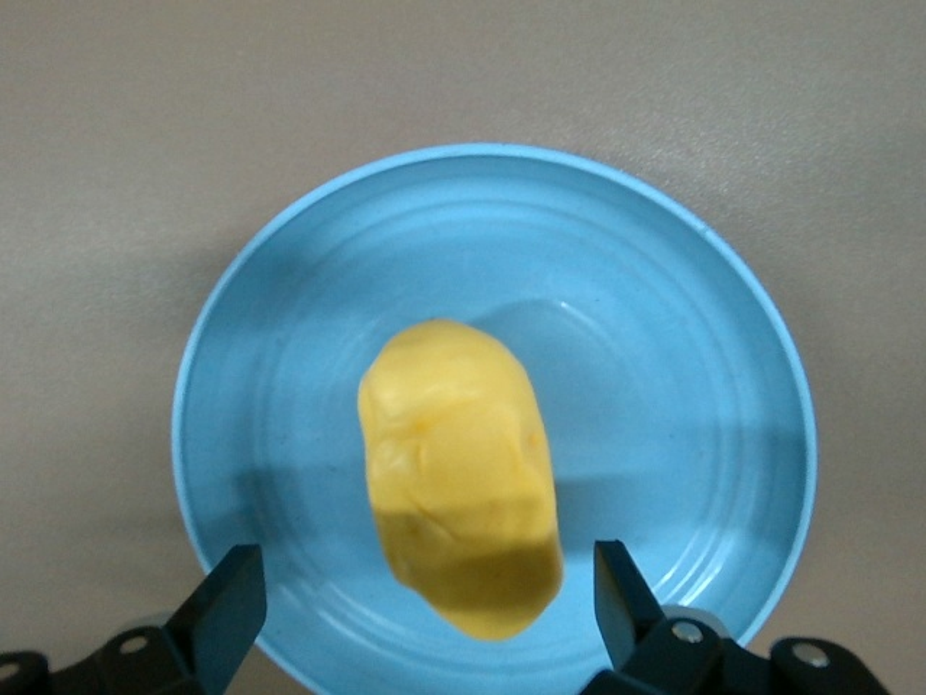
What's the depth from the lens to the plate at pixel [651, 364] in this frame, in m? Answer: Approx. 0.179 m
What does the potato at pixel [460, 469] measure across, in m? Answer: Approx. 0.048 m
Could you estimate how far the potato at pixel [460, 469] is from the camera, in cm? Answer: Approx. 13.8 cm
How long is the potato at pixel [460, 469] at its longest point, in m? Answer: Approx. 0.088 m
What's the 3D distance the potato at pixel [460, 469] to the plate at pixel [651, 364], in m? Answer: Approx. 0.078 m
